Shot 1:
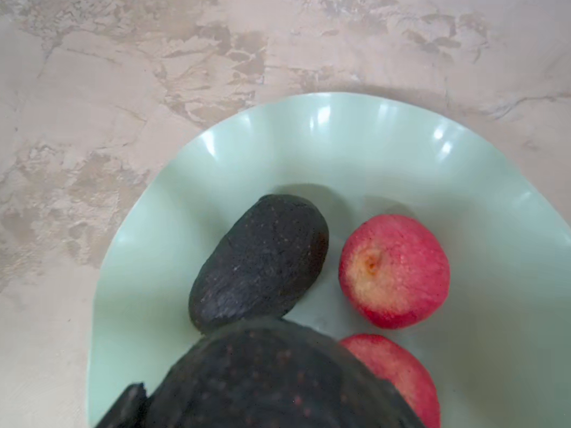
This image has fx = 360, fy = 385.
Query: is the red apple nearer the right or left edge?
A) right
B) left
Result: A
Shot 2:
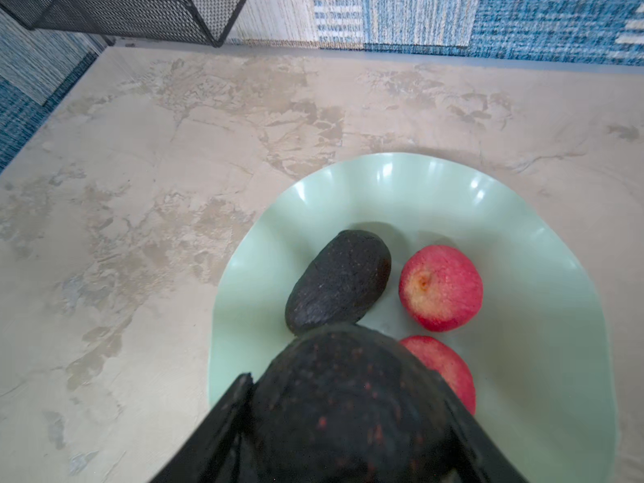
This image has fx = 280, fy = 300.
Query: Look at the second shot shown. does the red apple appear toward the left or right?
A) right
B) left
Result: A
